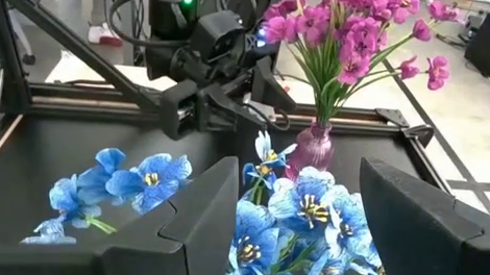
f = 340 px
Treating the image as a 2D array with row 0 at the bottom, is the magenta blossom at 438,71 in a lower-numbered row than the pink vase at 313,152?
no
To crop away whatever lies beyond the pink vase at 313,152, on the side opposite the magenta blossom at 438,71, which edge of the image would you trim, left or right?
left
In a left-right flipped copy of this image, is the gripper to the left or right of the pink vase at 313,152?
right
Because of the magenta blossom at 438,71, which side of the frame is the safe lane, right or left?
left
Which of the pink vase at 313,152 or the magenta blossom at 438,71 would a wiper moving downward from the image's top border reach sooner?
the magenta blossom
